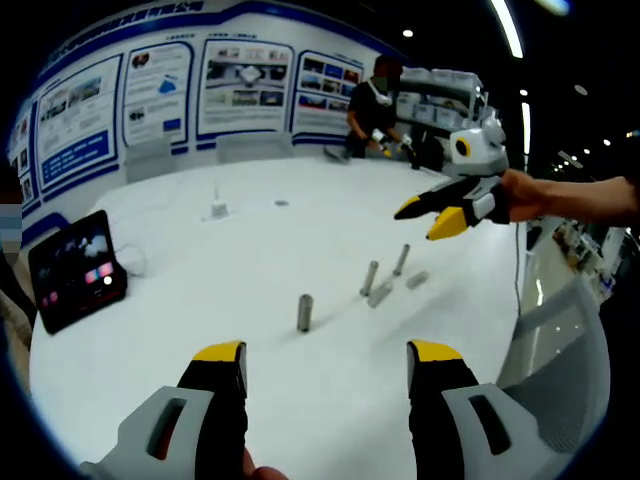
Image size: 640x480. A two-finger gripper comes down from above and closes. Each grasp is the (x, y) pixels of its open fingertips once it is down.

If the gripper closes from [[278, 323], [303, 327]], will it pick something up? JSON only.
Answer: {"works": false, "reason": "slips"}

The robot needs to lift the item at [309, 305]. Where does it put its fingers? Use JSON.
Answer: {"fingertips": [[288, 310], [321, 321]]}

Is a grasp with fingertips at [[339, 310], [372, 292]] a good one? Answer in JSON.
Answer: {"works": false, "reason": "misses"}

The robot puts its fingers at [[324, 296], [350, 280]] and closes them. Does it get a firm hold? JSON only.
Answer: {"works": false, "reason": "misses"}

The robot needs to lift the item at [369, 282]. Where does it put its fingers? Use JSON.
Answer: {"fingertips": [[358, 279], [379, 280]]}

